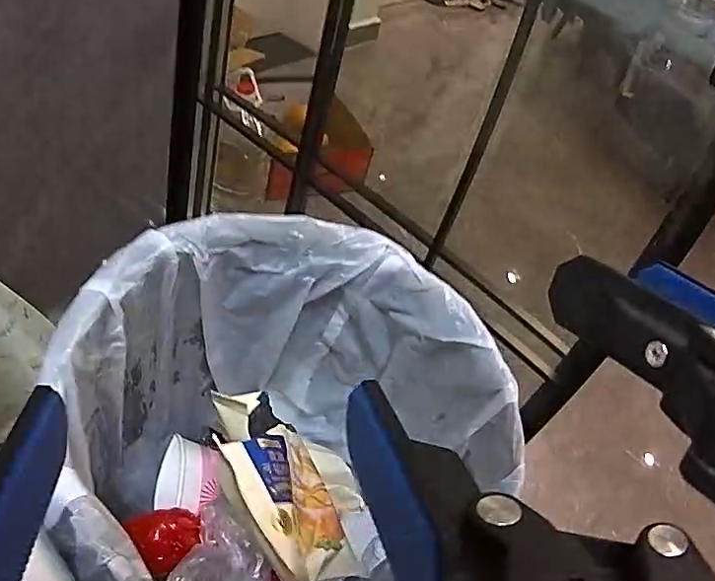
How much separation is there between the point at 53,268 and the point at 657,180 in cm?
94.1

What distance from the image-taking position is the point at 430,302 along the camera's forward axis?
359 millimetres

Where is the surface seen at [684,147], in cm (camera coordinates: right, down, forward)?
(33.3, -12.7, 52.9)

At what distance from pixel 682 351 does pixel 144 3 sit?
33.30 inches

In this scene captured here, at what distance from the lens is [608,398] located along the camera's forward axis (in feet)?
4.66

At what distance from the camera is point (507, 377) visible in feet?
1.08

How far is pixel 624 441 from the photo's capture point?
134.2cm

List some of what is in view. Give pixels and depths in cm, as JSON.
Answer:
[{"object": "translucent bag", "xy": [409, 315], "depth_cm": 37.2}, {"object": "white cup", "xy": [184, 472], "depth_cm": 42.2}]

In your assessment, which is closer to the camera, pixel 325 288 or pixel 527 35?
pixel 325 288

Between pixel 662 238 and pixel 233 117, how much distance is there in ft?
2.25

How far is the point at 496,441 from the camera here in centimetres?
32.1

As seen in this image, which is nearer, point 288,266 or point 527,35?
point 288,266

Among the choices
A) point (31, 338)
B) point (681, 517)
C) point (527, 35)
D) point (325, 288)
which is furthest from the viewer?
point (681, 517)

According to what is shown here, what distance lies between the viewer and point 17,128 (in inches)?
28.38

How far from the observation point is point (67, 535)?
0.710ft

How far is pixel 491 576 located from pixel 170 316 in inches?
12.24

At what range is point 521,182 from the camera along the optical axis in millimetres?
693

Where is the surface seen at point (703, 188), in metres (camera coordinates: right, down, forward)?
(0.349, -0.087, 0.524)
